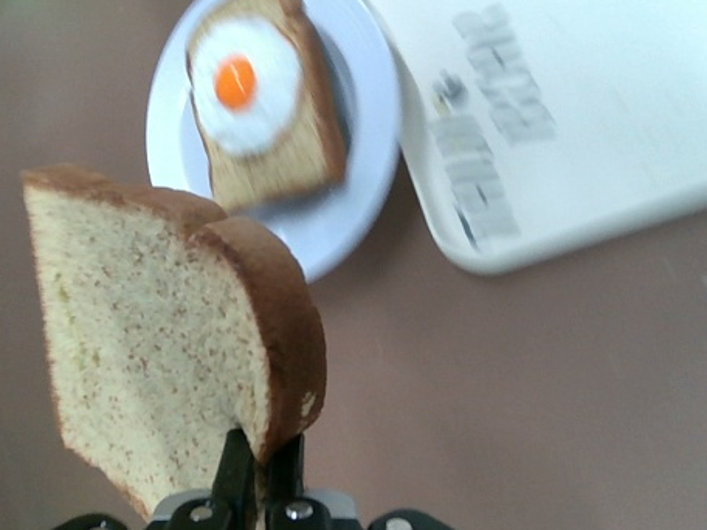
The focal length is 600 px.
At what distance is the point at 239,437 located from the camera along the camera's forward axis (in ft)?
0.501

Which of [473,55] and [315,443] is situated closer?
[473,55]

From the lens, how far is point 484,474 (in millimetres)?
374

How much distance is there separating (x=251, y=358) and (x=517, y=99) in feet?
0.881

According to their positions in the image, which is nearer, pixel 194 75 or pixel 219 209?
pixel 219 209

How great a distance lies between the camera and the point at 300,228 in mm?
405

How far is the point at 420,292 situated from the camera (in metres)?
0.389

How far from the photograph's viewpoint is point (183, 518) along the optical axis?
114 millimetres

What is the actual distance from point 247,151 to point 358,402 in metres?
0.187

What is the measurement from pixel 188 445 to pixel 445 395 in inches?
9.60

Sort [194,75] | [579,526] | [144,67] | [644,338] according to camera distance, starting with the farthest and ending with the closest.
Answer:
[144,67]
[194,75]
[579,526]
[644,338]

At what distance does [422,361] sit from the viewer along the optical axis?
39.1 centimetres

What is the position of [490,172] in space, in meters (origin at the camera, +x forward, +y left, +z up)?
(0.358, -0.080, 0.054)

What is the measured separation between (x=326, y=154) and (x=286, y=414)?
258 mm

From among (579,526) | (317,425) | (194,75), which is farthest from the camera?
(317,425)

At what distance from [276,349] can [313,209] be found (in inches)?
10.58

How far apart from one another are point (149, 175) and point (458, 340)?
302 millimetres

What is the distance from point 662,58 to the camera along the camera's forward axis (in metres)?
0.311

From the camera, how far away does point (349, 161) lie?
381 mm

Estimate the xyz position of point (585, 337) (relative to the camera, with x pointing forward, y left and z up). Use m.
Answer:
(0.340, -0.126, -0.039)

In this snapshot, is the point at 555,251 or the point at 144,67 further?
the point at 144,67

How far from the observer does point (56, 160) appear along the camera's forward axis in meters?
0.584

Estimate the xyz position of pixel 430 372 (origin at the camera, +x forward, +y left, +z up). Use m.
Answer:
(0.388, -0.048, -0.068)
